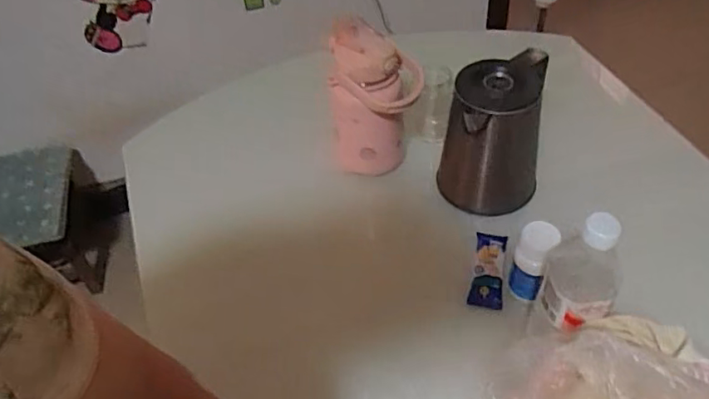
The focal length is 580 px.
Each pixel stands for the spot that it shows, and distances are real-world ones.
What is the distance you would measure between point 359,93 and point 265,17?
0.988 m

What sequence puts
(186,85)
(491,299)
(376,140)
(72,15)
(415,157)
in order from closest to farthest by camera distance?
(491,299), (376,140), (415,157), (72,15), (186,85)

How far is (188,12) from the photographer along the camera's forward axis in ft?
5.196

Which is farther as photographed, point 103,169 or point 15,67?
point 103,169

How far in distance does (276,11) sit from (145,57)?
0.372m

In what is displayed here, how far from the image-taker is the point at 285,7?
5.463 ft

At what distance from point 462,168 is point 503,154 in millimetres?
63

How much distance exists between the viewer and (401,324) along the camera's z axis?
3.005ft

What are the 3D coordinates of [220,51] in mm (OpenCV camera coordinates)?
(-358, -400, 1651)

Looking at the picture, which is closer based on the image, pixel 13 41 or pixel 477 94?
pixel 477 94

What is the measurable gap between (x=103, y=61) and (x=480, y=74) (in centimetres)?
119.8

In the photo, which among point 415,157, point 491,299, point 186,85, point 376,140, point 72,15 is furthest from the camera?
point 186,85

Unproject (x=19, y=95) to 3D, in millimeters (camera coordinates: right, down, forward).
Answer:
(-875, -271, 1637)

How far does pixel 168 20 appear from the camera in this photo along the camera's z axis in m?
1.587

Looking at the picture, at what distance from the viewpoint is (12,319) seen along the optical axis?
0.871ft

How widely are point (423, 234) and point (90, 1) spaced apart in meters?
1.099

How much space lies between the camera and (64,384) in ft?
0.966

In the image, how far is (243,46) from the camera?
1.673 metres

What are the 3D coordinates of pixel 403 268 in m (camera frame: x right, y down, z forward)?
(0.082, 0.113, 0.934)

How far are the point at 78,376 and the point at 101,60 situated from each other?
1.484m

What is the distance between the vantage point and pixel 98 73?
64.17 inches

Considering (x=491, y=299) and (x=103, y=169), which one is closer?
(x=491, y=299)

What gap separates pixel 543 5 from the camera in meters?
1.632
